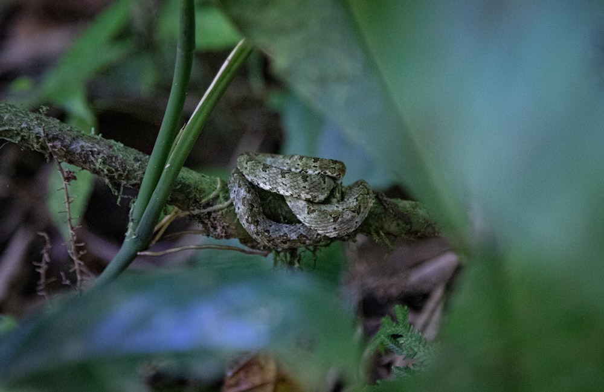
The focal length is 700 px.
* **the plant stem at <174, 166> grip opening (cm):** 1
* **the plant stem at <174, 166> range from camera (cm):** 44
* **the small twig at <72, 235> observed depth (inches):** 19
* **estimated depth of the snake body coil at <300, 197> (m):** 0.52
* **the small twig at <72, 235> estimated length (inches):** 5
